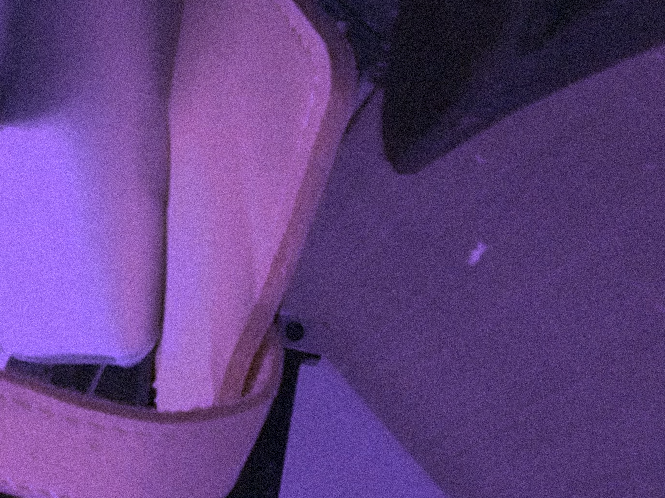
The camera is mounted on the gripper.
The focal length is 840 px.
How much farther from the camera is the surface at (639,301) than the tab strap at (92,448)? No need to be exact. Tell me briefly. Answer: 21 inches more distance.
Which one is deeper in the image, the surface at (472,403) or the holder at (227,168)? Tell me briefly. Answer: The surface at (472,403).
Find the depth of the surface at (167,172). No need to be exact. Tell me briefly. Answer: Depth: 6 inches.
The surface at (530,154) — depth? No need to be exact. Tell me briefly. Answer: Around 25 inches.
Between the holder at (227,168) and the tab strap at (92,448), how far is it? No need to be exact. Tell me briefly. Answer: I get 2 inches.
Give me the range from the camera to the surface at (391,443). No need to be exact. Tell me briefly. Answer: Its depth is about 38 inches.
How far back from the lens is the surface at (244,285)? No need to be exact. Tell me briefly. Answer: Looks like 5 inches.
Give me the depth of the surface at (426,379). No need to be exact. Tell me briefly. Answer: Looks like 34 inches.
